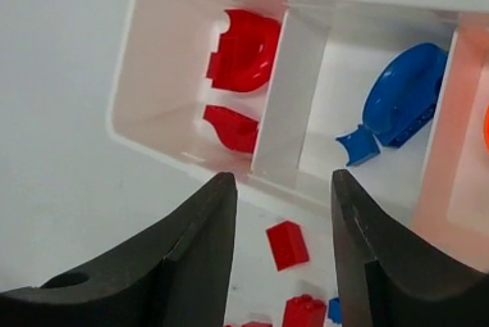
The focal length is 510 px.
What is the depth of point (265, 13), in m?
0.281
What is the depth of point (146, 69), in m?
0.307
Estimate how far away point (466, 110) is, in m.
0.217
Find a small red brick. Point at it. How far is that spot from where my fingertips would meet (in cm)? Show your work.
Where the fingertips would meet: pixel (282, 182), depth ≈ 14.9 cm
Small red brick: pixel (286, 237), depth ≈ 27.2 cm
Forward = object depth - fingertip depth = 27.2 - 14.9 = 12.3 cm
Right of the fingertips ≈ -0.3 cm
Down from the fingertips ≈ 4.6 cm
Distance = sqrt(forward^2 + right^2 + down^2) = sqrt(12.3^2 + (-0.3)^2 + 4.6^2) = 13.1 cm
